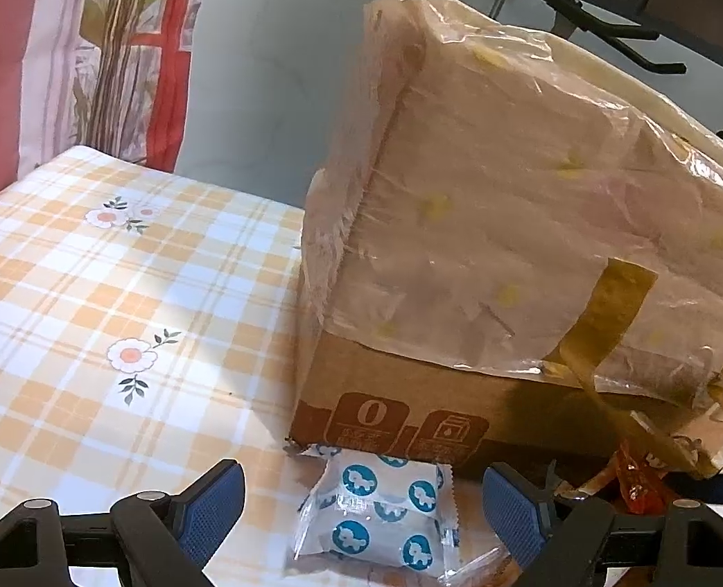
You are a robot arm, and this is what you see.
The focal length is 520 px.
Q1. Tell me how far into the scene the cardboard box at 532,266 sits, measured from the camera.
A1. 20.5 centimeters.

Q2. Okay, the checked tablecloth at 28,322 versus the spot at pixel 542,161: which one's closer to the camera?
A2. The spot at pixel 542,161.

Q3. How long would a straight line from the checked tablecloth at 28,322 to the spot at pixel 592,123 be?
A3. 32.3 centimeters.

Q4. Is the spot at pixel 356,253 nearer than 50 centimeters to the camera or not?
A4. Yes.

